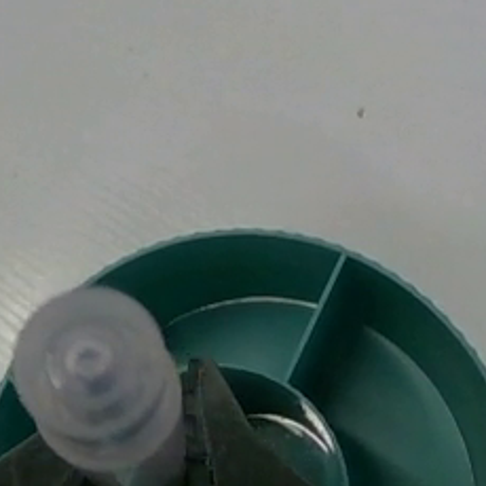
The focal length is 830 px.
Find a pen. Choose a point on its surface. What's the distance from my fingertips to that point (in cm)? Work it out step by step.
Where the fingertips would meet: at (159, 379), depth ~ 14.9 cm
Pen: at (104, 375), depth ~ 7.8 cm
Forward = object depth - fingertip depth = 7.8 - 14.9 = -7.1 cm
Right of the fingertips ~ -0.2 cm
Down from the fingertips ~ -0.9 cm
Straight-line distance = sqrt(forward**2 + right**2 + down**2) = sqrt((-7.1)**2 + (-0.2)**2 + (-0.9)**2) = 7.2 cm
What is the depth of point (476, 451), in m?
0.25
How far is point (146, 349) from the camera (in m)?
0.08
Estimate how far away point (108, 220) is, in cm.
35.1
